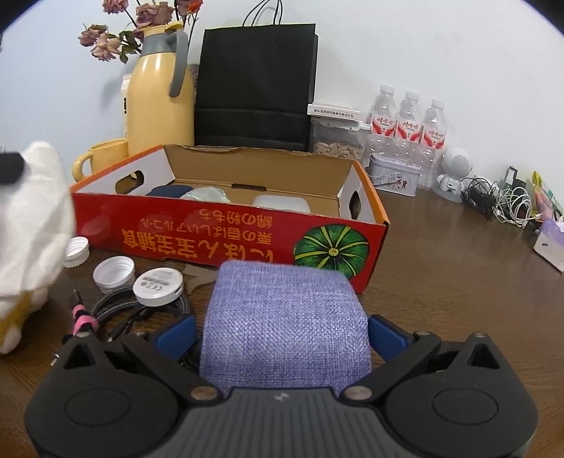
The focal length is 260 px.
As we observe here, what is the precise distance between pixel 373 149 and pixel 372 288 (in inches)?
16.31

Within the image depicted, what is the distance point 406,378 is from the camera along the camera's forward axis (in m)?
0.063

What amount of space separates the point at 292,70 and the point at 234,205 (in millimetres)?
402

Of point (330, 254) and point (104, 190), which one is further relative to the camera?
point (104, 190)

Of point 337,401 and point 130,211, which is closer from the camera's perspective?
point 337,401

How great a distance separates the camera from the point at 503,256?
0.321 m

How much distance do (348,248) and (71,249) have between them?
280 millimetres

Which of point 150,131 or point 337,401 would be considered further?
point 150,131

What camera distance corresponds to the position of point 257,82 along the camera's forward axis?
45.4 cm

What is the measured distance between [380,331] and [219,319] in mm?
91

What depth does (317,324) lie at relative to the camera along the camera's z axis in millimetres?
143

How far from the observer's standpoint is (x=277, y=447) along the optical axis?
0.129 feet

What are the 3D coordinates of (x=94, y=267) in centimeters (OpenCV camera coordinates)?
(-19.4, 1.4, 22.1)

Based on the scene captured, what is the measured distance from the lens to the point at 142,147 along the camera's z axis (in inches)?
16.16

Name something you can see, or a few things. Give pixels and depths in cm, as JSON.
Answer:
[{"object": "purple woven bag", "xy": [283, 321], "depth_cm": 14.6}, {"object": "worktop", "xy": [458, 275], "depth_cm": 26.5}]

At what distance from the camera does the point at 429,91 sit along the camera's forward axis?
46.7 centimetres

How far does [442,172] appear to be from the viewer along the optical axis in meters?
0.537

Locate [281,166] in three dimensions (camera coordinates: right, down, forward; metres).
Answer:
(-0.002, -0.137, 0.394)
